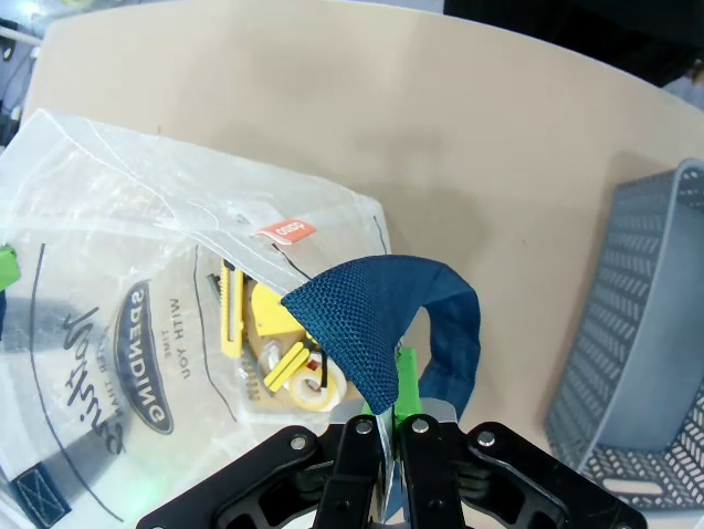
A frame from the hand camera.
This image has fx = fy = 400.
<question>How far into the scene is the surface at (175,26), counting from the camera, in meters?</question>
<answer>Approximately 0.451 m.</answer>
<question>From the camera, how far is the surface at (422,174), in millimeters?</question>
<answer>Approximately 389 mm.</answer>
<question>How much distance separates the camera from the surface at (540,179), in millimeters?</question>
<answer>Approximately 360 mm.</answer>
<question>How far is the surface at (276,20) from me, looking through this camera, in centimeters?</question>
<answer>Approximately 41.7 cm.</answer>
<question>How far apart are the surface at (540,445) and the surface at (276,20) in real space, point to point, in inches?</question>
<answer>Approximately 22.4 in.</answer>
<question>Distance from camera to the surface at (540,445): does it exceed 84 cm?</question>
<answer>Nope.</answer>
